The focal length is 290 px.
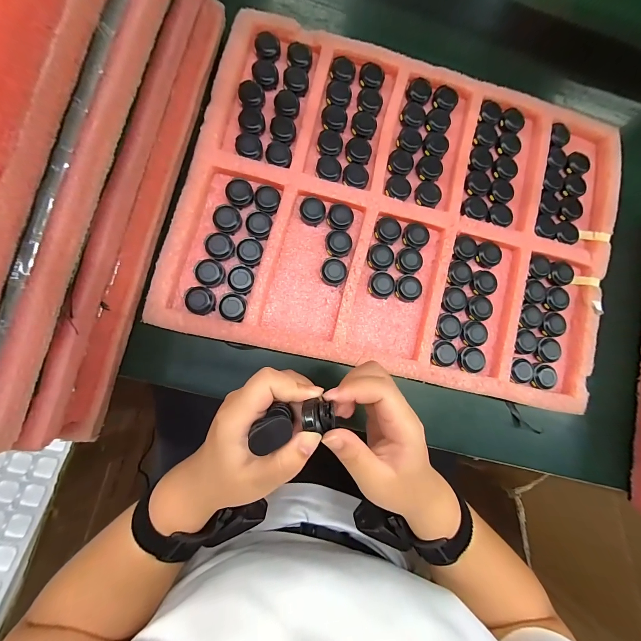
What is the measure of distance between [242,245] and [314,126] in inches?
6.54

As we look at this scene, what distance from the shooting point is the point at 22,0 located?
0.140 metres

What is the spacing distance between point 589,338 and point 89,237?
0.513 metres

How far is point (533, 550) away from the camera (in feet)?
2.817

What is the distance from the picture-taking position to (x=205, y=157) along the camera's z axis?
1.014 ft

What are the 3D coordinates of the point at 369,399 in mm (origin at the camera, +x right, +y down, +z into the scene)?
(35, 55, 205)

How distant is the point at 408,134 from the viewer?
34.4cm

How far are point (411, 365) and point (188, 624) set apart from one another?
0.886 ft

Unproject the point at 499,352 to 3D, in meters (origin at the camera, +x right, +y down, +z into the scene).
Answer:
(0.209, 0.037, 0.338)

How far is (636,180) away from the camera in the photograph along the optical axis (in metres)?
0.610

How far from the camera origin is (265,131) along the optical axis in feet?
1.085

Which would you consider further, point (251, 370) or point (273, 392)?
point (251, 370)

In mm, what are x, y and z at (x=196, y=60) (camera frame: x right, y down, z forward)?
(-129, -273, 300)

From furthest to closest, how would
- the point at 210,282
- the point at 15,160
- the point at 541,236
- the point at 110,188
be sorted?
the point at 541,236 > the point at 210,282 > the point at 110,188 > the point at 15,160

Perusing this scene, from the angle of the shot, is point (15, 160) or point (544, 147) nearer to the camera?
point (15, 160)

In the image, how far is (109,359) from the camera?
0.969ft

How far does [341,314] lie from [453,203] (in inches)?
7.47

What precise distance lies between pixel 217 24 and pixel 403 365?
17.15 inches

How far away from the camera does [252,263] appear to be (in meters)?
0.317

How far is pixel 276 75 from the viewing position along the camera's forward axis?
33.0 cm

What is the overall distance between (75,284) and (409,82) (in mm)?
411

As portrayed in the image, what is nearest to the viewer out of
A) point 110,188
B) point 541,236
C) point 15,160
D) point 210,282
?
point 15,160
